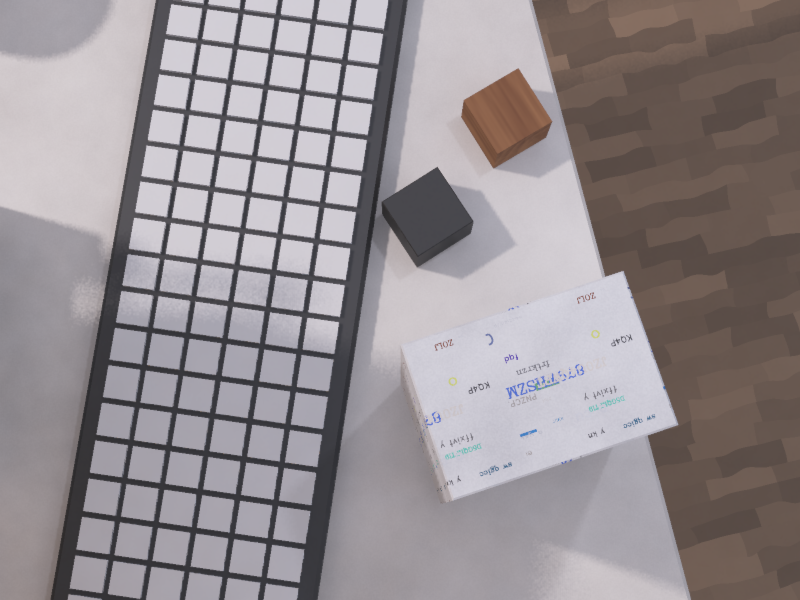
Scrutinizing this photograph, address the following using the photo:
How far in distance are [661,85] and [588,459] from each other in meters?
0.856

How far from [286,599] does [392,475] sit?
82 millimetres

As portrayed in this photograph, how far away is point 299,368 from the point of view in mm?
746

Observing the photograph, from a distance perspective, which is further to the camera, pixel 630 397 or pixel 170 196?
pixel 170 196

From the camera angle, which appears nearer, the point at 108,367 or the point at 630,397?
the point at 630,397

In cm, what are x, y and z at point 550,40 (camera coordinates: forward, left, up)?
(154.2, -15.6, 27.0)

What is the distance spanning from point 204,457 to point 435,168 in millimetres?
185

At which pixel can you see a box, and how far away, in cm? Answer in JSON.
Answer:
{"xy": [533, 387], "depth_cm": 57.9}

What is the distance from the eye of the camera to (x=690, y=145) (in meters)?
1.526

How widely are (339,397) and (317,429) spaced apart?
1.9 cm

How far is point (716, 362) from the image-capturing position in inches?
58.83

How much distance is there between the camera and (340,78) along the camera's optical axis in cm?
76.8

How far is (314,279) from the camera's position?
753mm

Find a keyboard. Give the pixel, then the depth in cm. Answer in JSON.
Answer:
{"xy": [232, 302], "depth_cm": 75.1}

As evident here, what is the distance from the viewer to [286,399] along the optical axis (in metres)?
0.741

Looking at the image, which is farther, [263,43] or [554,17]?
[554,17]

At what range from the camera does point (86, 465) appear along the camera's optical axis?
740mm

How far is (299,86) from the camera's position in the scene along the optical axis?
0.764 meters

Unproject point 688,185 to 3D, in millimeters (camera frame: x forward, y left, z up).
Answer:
(1520, -295, 117)
